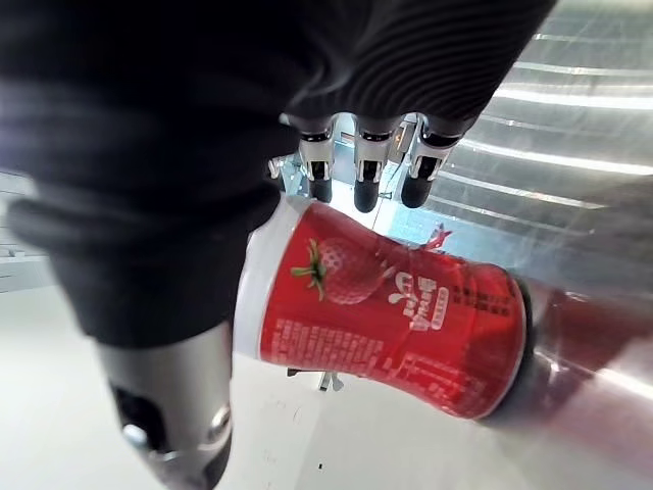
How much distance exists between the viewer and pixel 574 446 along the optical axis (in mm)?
126

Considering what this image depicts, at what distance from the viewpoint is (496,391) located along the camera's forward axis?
0.387 ft

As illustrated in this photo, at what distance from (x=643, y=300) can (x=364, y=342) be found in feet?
0.615

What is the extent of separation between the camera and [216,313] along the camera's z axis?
2.62 inches

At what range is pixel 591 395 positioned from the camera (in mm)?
116

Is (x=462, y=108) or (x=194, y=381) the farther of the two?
(x=462, y=108)

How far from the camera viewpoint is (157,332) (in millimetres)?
61

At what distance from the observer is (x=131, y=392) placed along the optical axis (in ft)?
0.214

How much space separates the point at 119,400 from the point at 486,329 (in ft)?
0.393

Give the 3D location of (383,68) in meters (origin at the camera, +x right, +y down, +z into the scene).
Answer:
(0.016, -0.046, 0.075)

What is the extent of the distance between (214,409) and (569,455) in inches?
5.95

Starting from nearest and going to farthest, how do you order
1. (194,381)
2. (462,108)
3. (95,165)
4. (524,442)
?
(95,165), (194,381), (462,108), (524,442)

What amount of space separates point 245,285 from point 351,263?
0.038 m

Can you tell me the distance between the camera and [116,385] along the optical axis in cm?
6.6

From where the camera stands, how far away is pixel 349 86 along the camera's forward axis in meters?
0.082

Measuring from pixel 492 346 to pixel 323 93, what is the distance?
107 millimetres

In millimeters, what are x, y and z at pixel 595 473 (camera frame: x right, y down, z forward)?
(116, 90, 125)

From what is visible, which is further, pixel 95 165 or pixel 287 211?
pixel 287 211

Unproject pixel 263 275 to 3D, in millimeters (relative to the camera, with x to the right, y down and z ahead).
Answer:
(-18, 6, 103)

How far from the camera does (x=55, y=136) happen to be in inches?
1.74

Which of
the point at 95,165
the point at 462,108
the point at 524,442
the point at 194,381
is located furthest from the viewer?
the point at 524,442

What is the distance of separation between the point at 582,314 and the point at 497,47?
0.368ft
